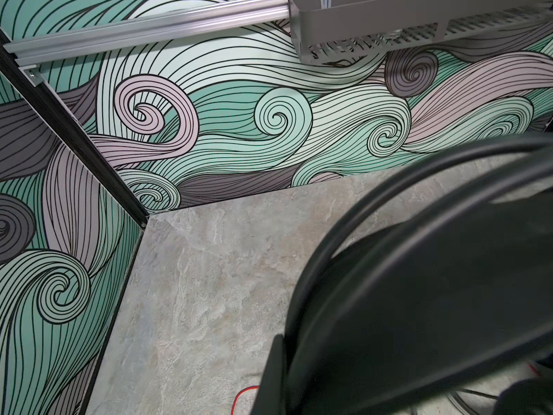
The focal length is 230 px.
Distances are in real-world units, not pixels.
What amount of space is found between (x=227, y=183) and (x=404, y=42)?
50.0 cm

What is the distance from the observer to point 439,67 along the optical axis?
51.6cm

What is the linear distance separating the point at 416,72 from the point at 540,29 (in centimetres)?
25.6

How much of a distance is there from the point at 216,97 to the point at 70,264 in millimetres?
440

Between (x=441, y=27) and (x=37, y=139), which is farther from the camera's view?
(x=37, y=139)

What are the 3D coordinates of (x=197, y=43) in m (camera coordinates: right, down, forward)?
(-0.149, -0.289, 0.457)

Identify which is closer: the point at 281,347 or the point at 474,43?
the point at 281,347

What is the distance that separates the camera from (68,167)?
0.530 metres

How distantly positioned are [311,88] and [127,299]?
0.602 m

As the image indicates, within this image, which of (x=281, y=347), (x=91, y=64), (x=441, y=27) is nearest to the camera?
(x=281, y=347)

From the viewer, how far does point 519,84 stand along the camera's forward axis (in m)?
0.552

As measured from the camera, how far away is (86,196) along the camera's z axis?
0.558 m

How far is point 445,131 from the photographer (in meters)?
0.625

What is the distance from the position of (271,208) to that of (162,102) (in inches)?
13.20

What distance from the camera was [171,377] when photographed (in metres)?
0.415

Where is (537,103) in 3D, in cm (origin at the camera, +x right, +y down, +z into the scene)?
(69.7, -25.9, 58.8)

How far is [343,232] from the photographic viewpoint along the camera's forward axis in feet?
0.262

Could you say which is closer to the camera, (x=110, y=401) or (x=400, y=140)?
(x=110, y=401)

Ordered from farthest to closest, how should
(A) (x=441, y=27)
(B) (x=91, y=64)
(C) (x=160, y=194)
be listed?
(C) (x=160, y=194) > (B) (x=91, y=64) > (A) (x=441, y=27)

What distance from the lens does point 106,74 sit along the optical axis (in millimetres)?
478

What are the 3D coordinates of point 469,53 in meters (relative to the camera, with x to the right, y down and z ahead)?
(0.430, -0.319, 0.501)

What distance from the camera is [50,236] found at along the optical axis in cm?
46.4

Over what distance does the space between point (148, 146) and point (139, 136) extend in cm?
2.8
